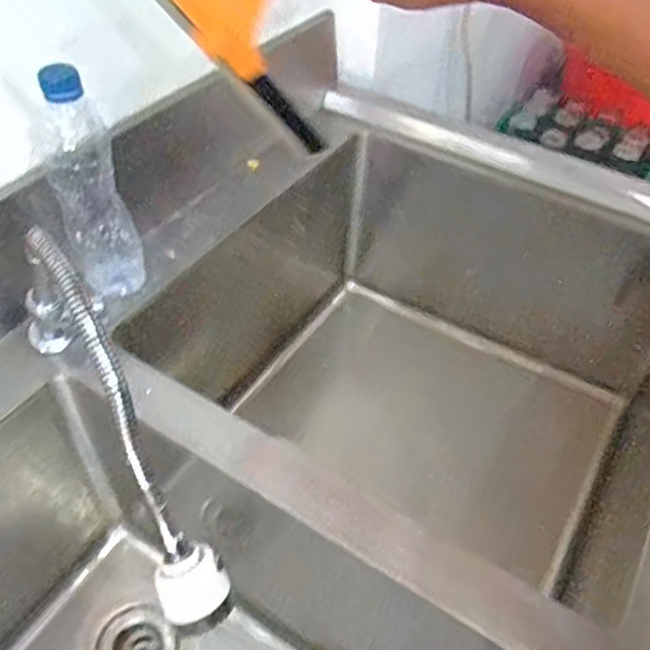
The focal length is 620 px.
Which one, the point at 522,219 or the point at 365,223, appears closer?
the point at 522,219

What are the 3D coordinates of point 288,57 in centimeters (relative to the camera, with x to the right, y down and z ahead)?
(-5.5, -40.7, 94.5)

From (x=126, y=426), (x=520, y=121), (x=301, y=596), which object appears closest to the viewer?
(x=126, y=426)

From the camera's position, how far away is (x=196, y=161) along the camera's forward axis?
760mm

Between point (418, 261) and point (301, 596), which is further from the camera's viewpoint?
point (418, 261)

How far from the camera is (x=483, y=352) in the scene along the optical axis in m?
1.007

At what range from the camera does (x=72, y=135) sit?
52.8 cm

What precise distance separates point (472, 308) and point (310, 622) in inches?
21.62

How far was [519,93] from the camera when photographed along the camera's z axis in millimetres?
1499

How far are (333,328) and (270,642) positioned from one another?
49.1 cm

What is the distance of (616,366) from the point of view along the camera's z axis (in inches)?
36.52

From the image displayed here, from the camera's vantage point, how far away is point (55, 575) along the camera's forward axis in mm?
737

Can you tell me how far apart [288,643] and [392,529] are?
0.290 metres

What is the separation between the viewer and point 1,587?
0.710m

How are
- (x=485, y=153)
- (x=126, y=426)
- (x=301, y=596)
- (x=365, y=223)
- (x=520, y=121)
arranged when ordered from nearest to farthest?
1. (x=126, y=426)
2. (x=301, y=596)
3. (x=485, y=153)
4. (x=365, y=223)
5. (x=520, y=121)

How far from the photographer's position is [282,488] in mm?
501

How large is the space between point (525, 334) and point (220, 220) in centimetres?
52.3

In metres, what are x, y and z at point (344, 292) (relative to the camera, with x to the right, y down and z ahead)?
(0.033, -0.055, 1.063)

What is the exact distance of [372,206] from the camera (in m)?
0.979

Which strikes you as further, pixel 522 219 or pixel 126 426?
pixel 522 219

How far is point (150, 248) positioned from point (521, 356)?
1.971ft

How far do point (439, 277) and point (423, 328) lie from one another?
9.2 centimetres

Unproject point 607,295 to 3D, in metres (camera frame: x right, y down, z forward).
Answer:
(0.398, -0.042, 0.877)
